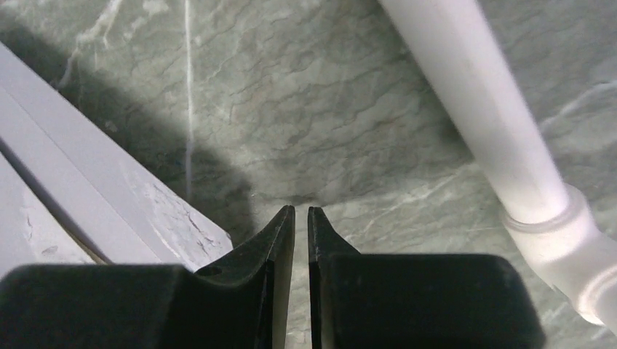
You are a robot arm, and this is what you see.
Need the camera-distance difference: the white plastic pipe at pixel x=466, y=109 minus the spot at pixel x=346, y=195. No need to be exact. -0.04 meters
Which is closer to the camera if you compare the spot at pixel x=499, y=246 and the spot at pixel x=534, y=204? the spot at pixel x=534, y=204
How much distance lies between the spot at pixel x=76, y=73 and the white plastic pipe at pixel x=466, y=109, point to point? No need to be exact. 0.16 meters
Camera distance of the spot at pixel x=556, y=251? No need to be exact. 0.14 meters
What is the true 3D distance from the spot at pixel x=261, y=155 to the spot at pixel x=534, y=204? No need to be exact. 0.12 meters
